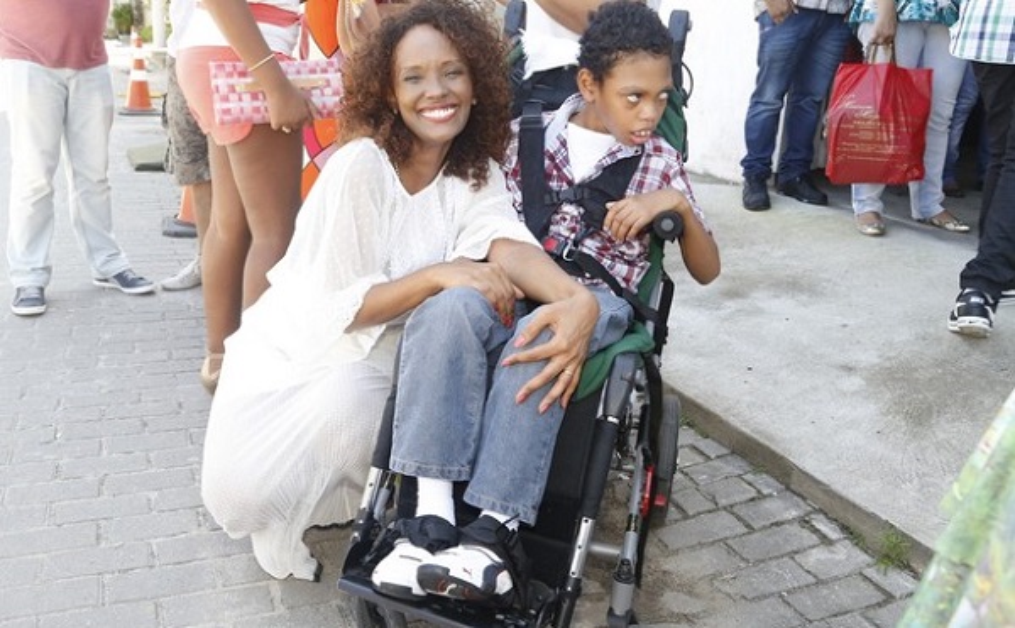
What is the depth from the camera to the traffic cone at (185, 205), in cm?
648.8
